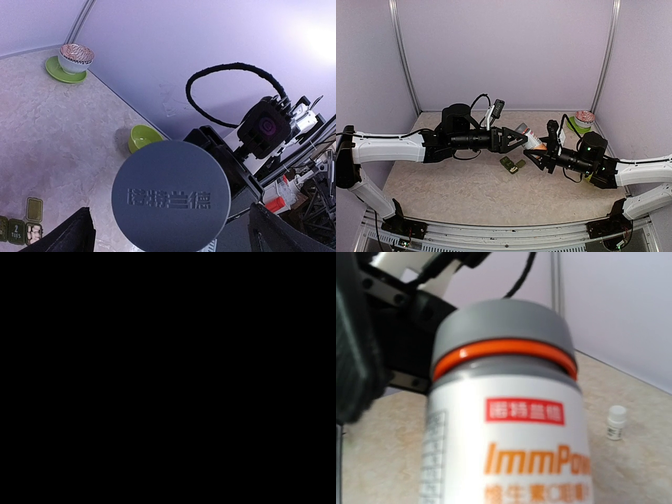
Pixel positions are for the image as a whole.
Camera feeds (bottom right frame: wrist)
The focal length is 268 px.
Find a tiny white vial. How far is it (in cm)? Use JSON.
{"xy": [615, 422], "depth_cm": 44.7}
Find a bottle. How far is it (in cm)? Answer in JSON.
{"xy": [506, 435], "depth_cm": 5.8}
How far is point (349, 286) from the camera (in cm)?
7.4
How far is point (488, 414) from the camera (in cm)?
6.0
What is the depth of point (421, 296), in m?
0.138
